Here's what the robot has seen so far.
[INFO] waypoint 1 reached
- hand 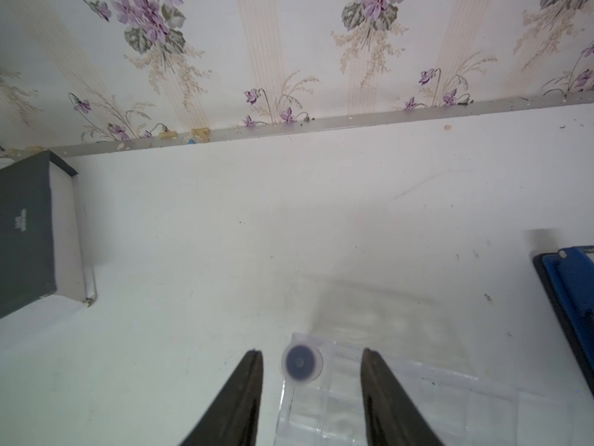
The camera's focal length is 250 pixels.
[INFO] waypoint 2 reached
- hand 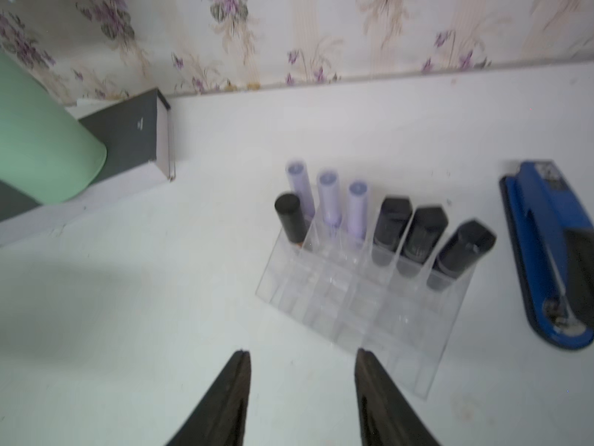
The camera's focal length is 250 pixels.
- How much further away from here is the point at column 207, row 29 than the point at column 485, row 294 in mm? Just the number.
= 188
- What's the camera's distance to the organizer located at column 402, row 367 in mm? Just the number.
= 209
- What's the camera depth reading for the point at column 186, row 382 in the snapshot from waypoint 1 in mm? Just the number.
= 206
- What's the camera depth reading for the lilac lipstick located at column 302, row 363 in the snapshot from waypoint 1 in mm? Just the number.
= 108
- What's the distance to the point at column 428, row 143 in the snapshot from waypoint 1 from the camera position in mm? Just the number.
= 299
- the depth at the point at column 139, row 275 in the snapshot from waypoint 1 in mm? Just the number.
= 253
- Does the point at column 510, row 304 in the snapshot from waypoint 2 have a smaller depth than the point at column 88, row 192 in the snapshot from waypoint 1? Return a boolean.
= True
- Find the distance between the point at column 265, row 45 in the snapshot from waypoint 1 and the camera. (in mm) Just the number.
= 286
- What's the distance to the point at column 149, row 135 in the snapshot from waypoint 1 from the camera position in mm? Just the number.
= 369
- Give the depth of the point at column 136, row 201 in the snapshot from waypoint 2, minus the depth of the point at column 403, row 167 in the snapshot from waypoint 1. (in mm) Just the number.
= 74
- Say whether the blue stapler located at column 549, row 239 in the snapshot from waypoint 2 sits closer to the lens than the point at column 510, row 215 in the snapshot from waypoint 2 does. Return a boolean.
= True
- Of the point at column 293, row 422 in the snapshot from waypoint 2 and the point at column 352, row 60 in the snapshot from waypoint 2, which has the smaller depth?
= point at column 293, row 422 in the snapshot from waypoint 2
